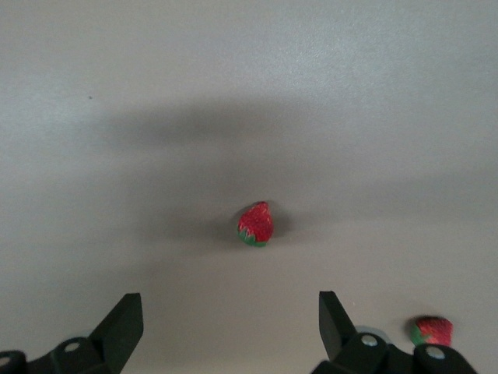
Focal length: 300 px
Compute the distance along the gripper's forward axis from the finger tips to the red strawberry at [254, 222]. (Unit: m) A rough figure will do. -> roughly 0.10 m
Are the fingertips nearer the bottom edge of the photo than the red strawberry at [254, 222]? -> yes
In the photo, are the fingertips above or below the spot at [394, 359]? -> above
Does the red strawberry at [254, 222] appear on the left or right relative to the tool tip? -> right
